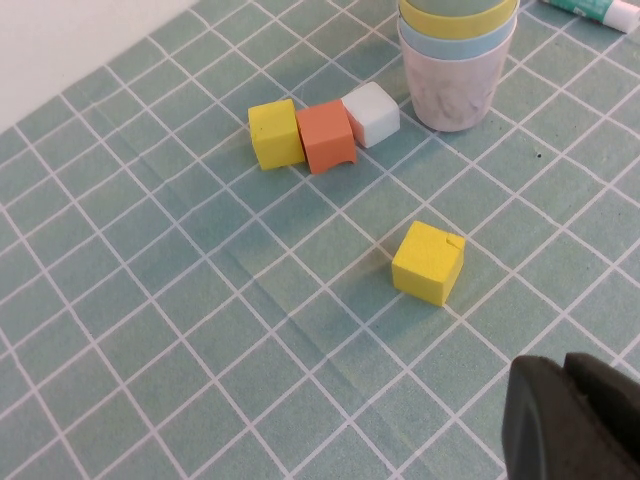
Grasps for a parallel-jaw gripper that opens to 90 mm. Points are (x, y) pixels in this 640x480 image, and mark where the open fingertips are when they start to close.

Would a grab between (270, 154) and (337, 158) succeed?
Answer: No

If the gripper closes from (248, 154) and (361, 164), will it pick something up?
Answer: Yes

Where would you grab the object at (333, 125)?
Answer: [[248, 150], [361, 162]]

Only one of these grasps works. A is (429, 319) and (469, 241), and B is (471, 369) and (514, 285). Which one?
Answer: A

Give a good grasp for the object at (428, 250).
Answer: [[388, 255], [471, 287]]

